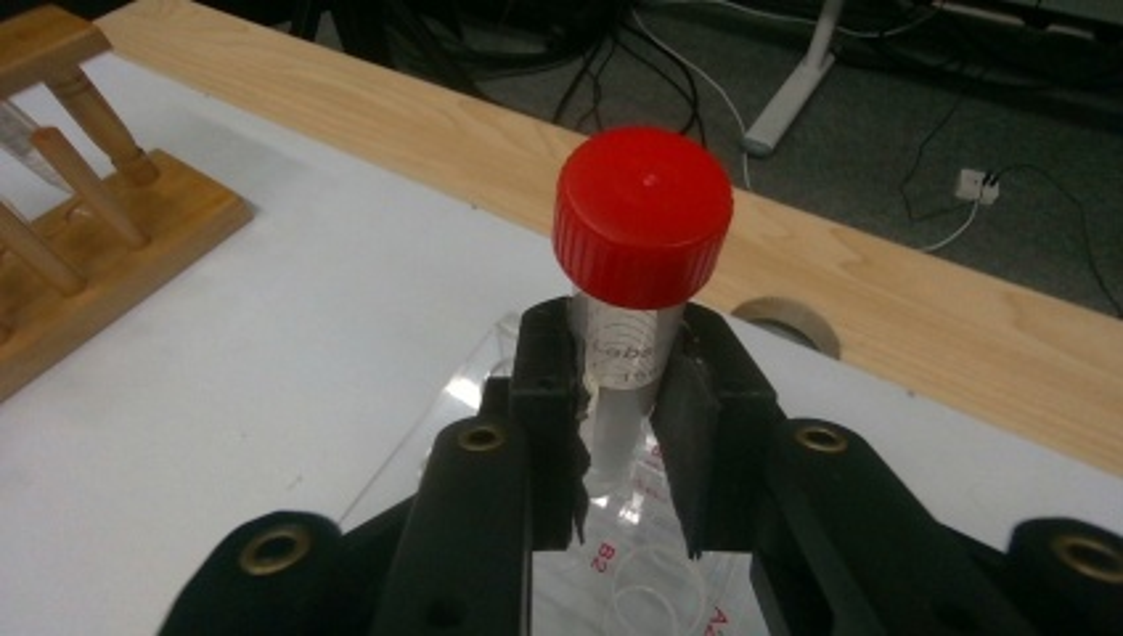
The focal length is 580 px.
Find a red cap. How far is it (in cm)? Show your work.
Pixel: (644, 192)
Edge pixels: (642, 128), (642, 308)
Apparent size = 308 - 128 = 180 px
Real size ≈ 1.8 cm
Depth = focal length · real size / apparent size = 580 · 1.8 / 180 = 5.8 cm
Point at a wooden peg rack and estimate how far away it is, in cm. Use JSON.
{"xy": [107, 245], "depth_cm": 24.7}
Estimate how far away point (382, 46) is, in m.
1.406
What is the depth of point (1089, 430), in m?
0.222
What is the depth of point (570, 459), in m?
0.077
